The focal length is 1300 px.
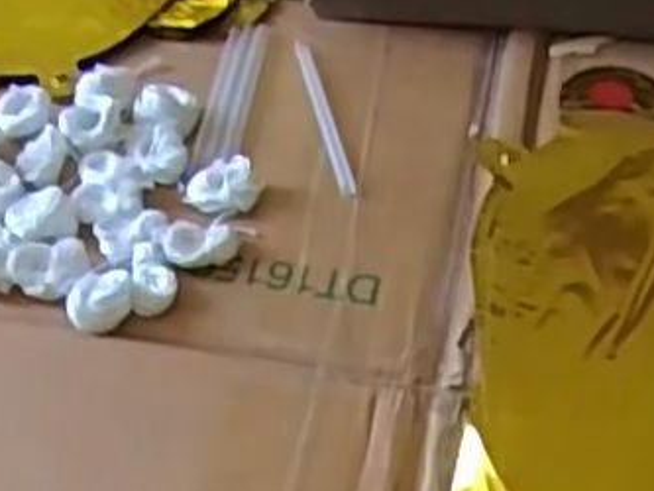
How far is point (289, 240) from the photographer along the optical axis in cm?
44.6

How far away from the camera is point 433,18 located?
0.524 meters

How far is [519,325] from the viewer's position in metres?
0.414

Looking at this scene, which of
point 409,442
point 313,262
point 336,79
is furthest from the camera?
point 336,79

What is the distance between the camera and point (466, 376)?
1.328ft

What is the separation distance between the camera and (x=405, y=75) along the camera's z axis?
504mm

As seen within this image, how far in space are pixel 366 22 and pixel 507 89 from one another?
6.6 cm

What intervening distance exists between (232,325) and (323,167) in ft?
0.248

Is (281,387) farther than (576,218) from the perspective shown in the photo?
No

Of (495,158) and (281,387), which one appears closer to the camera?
(281,387)

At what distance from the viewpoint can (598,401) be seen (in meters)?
0.393

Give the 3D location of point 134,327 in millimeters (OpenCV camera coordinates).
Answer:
(-62, 26, 422)

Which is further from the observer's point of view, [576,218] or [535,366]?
[576,218]

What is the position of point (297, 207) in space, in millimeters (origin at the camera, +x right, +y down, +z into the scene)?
(-10, -13, 456)

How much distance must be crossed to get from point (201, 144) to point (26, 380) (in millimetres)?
112

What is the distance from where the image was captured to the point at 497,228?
0.444 meters

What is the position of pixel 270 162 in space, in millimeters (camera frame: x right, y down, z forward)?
(-20, -30, 469)

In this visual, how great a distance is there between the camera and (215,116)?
484mm

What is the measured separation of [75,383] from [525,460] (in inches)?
5.59

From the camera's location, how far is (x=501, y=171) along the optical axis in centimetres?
45.9

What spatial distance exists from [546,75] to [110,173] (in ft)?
0.557

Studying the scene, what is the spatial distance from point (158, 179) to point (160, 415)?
0.096 metres

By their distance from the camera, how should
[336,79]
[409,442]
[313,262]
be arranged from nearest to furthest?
[409,442]
[313,262]
[336,79]
